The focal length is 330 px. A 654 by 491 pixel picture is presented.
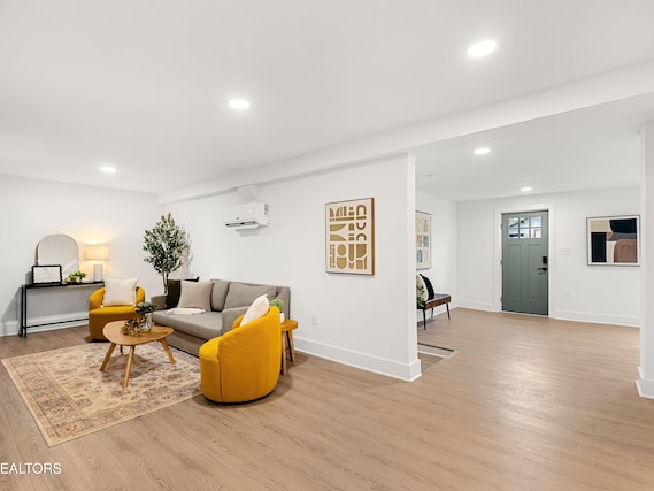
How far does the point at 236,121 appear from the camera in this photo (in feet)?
9.89

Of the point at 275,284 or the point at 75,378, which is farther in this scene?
the point at 275,284

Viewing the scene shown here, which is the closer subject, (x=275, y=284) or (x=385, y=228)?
(x=385, y=228)

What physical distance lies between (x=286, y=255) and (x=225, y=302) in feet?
3.92

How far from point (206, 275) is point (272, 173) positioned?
2450 millimetres

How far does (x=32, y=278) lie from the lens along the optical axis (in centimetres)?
515

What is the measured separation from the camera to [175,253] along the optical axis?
6160 millimetres

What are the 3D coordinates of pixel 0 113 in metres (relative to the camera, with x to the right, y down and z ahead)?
(-2.77, -1.12, 2.82)

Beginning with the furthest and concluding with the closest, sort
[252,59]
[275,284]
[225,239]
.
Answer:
[225,239] > [275,284] > [252,59]

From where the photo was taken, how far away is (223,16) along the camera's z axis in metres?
1.66

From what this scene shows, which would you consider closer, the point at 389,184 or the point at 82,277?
the point at 389,184

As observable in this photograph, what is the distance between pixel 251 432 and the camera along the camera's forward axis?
7.76 ft

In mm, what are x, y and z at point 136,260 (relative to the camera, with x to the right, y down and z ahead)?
(-3629, 283, 6336)

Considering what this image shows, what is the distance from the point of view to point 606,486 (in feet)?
5.99

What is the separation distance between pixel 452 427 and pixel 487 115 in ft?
7.87

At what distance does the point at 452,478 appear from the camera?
6.20ft

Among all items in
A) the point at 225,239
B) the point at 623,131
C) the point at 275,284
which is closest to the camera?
the point at 623,131

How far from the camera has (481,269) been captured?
23.7 feet

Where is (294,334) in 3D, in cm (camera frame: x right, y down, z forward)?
(-42, 115, 434)

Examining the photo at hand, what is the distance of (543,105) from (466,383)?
8.21ft

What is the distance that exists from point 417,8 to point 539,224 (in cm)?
628

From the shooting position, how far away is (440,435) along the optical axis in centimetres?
234

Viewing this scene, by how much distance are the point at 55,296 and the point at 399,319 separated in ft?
18.2
